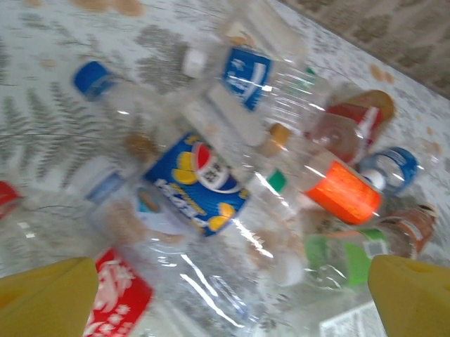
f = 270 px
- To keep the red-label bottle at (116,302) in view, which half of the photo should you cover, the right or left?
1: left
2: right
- 2
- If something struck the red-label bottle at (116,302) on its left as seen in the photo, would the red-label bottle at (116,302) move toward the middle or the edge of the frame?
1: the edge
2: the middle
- 2
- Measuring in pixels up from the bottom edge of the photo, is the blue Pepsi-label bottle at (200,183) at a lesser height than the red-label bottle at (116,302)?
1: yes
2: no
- 2
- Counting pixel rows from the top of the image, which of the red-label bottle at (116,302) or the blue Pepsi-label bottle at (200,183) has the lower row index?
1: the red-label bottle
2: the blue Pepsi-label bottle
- 2
